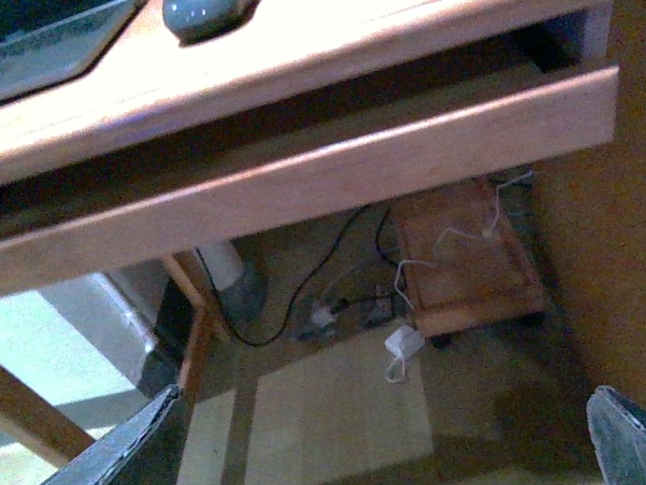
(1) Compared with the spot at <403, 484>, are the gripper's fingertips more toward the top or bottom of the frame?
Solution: Top
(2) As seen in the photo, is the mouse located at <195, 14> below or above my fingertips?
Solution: Above
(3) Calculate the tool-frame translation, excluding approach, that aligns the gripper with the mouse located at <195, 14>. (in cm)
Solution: Left 11.7 cm, up 6.7 cm
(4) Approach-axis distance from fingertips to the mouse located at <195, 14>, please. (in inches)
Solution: Approximately 13.3 in
